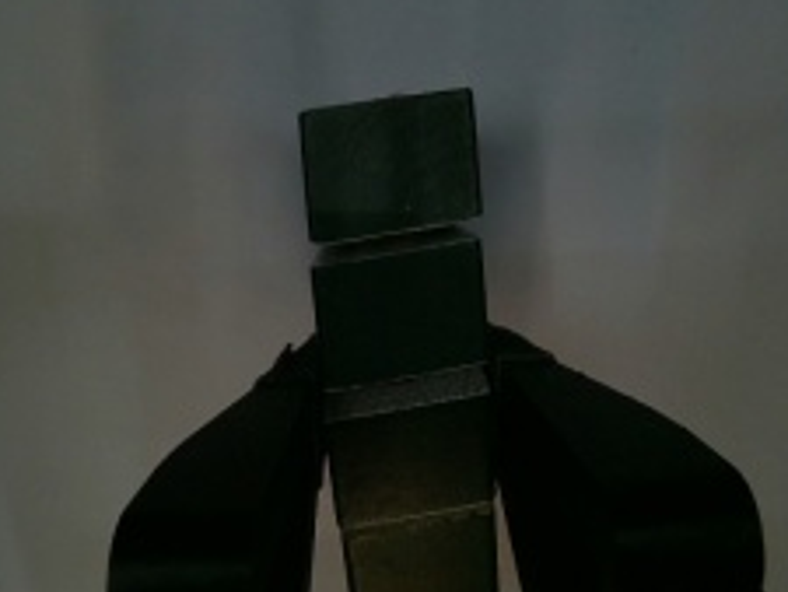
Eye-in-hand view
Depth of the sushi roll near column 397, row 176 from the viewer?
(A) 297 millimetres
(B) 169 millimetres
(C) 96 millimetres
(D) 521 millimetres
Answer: (C) 96 millimetres
